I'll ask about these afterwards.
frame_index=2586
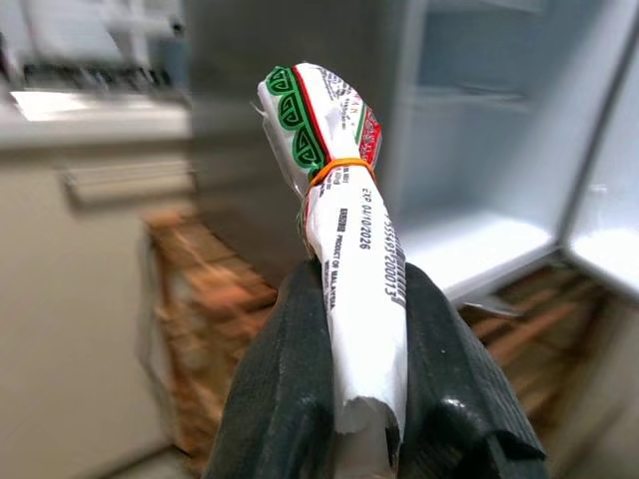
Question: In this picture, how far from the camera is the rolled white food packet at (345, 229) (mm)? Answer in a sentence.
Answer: The camera is separated from the rolled white food packet at (345, 229) by 76 millimetres.

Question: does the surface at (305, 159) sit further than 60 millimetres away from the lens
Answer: yes

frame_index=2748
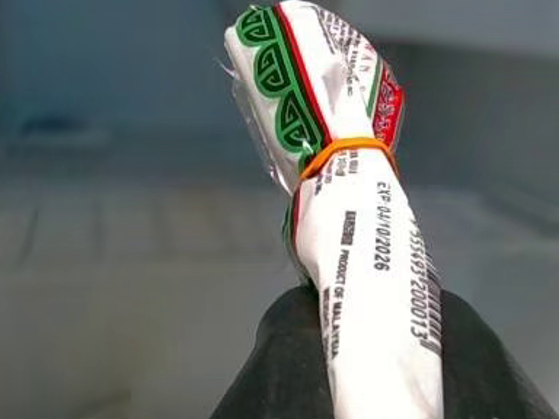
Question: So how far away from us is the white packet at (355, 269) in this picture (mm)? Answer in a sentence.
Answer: The white packet at (355, 269) is at a depth of 71 millimetres.

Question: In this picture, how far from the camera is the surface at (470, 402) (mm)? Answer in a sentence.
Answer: The surface at (470, 402) lies at roughly 59 millimetres from the camera.

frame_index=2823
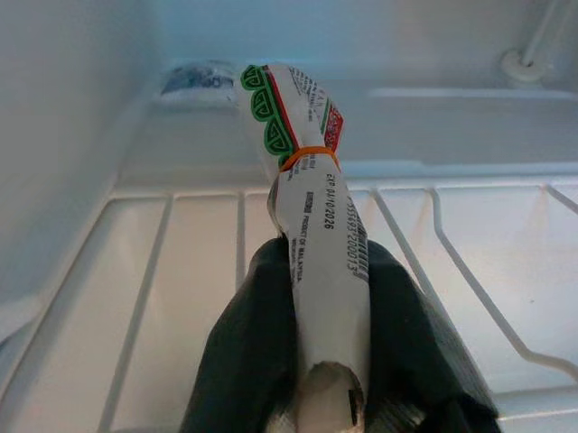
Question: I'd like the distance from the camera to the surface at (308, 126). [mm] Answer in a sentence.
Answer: The distance from the camera to the surface at (308, 126) is 112 millimetres.

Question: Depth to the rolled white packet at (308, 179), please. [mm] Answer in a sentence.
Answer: The rolled white packet at (308, 179) is at a depth of 90 millimetres.

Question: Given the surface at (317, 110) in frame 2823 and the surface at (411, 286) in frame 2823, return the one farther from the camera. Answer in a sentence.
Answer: Between the surface at (317, 110) in frame 2823 and the surface at (411, 286) in frame 2823, the more distant from the lens is the surface at (317, 110) in frame 2823.

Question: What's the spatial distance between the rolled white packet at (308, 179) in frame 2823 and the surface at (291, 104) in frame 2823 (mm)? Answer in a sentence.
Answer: The straight-line distance between the rolled white packet at (308, 179) in frame 2823 and the surface at (291, 104) in frame 2823 is 35 millimetres.

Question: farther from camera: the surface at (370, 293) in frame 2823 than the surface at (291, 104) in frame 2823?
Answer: no

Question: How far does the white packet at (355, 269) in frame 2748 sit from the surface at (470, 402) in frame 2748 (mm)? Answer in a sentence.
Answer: As the crow flies, the surface at (470, 402) in frame 2748 to the white packet at (355, 269) in frame 2748 is 21 millimetres.

